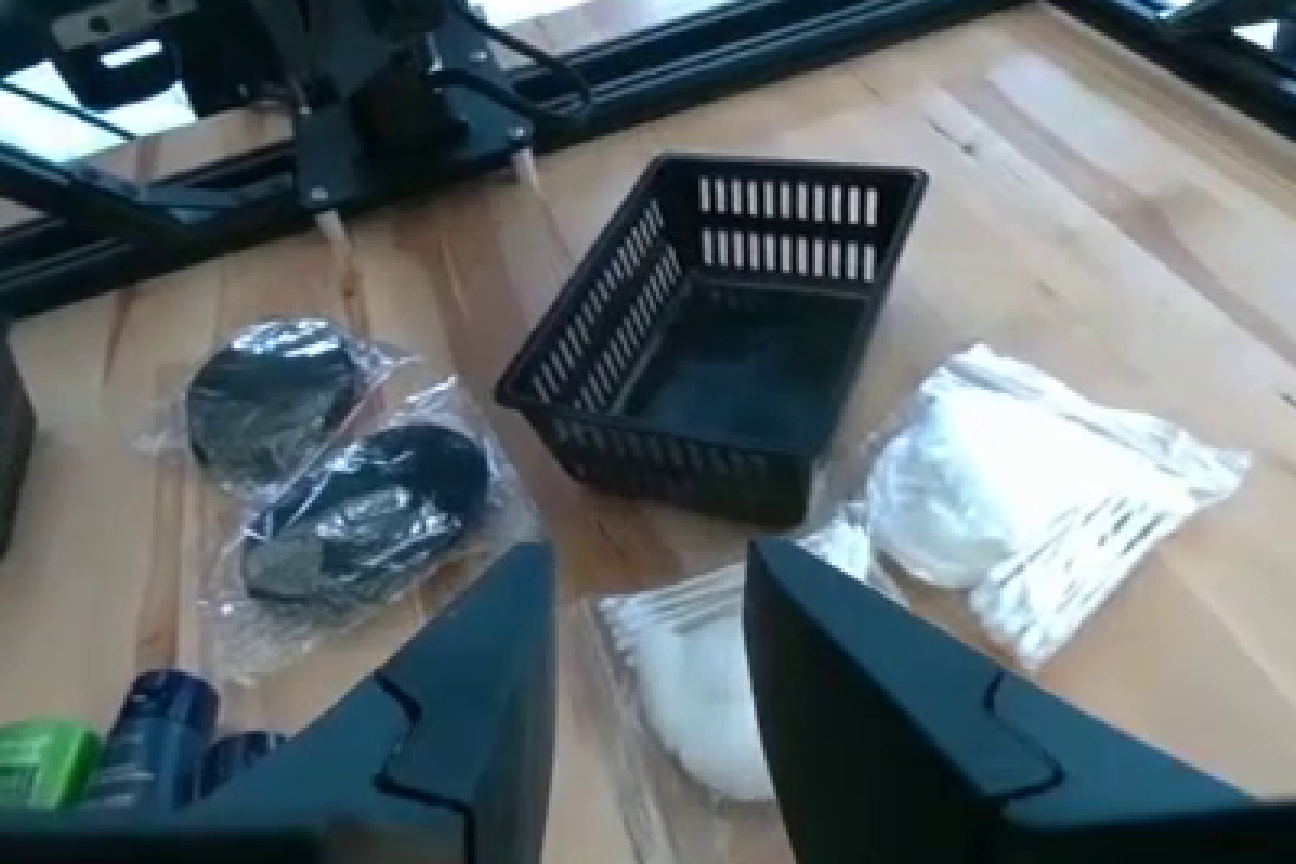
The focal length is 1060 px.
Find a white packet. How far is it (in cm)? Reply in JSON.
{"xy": [1034, 482], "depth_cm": 31.9}
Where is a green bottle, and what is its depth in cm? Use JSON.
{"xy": [37, 755], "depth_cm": 31.6}
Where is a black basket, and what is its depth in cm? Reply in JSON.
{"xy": [680, 378], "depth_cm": 41.5}
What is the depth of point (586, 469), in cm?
37.0
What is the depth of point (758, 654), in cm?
9.9
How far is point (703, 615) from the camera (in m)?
0.311
